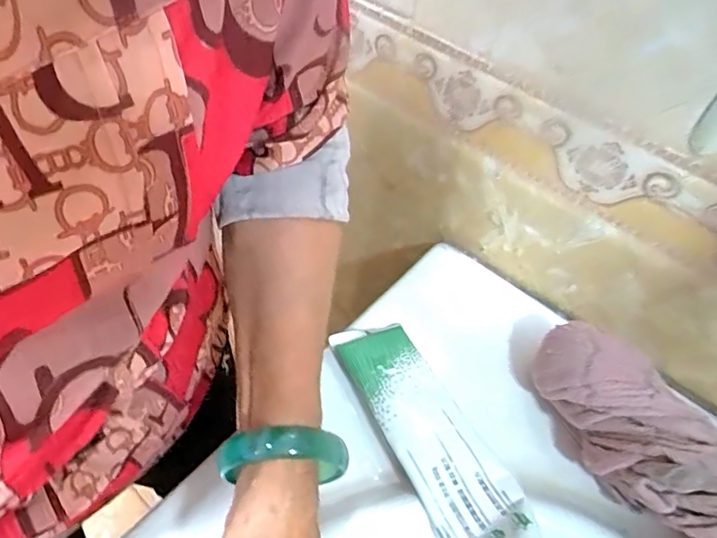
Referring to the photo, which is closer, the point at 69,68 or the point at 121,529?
the point at 69,68

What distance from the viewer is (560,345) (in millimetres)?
352

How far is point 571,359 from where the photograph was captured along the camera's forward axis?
34.3 centimetres

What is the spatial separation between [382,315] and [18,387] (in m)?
0.374

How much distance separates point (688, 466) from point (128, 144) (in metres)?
0.308

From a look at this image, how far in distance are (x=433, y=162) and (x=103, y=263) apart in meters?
0.304

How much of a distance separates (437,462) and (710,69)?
232 mm

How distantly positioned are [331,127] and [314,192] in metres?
0.037

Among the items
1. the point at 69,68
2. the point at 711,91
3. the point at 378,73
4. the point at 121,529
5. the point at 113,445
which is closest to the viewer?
the point at 69,68

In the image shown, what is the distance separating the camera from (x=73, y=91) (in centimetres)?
12.5

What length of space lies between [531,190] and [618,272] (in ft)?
0.257

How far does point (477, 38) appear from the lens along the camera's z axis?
327 mm

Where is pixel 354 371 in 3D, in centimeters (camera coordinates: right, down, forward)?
(-0.4, 6.8, 34.3)

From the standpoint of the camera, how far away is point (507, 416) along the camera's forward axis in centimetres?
45.5

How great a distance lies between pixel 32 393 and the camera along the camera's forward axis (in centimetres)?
17.9

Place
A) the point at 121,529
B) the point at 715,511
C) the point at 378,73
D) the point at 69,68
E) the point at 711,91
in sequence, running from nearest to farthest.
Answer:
the point at 69,68 → the point at 711,91 → the point at 715,511 → the point at 378,73 → the point at 121,529

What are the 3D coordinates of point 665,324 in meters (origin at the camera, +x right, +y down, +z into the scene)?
(0.201, 0.037, 0.366)

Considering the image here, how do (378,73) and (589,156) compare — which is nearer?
(589,156)

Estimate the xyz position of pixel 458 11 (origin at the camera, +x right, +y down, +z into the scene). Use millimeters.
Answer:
(60, -158, 324)

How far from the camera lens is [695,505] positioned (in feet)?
0.966

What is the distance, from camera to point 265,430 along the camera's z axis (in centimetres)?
23.8

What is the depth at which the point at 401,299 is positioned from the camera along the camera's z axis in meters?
0.505

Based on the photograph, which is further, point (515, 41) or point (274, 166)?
point (515, 41)
